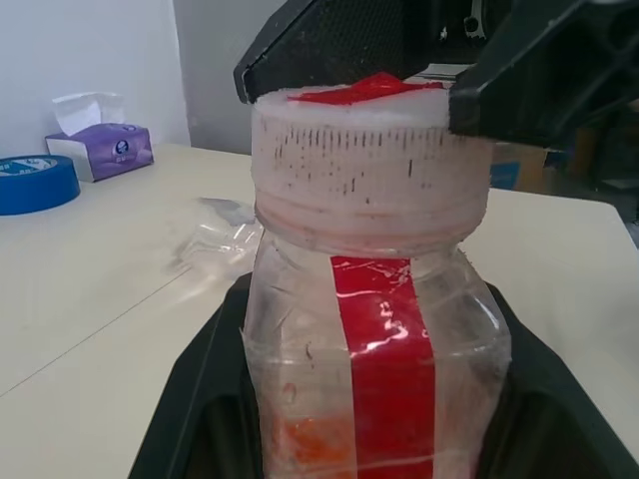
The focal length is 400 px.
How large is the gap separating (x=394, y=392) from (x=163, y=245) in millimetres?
370

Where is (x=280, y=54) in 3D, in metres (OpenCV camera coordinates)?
(-0.008, -0.036, 0.076)

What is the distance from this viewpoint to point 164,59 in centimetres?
76.2

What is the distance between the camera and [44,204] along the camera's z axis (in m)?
0.48

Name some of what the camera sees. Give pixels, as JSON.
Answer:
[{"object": "wine glass", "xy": [225, 235]}]

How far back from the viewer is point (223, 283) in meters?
0.33

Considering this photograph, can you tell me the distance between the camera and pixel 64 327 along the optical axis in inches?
11.14

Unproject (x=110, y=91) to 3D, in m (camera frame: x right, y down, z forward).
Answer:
(-0.359, -0.256, 0.669)

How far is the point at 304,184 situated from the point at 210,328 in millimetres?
33

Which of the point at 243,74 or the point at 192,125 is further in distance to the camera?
the point at 192,125

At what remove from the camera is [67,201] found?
504mm

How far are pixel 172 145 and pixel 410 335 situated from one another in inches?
32.20

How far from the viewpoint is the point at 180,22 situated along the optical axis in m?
0.76

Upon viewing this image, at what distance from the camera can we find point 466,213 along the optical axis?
6.1 centimetres

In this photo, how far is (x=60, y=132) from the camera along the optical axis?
1.937ft

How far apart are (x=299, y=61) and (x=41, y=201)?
20.51 inches

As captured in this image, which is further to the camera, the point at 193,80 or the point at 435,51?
the point at 193,80

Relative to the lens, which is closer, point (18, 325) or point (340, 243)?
point (340, 243)
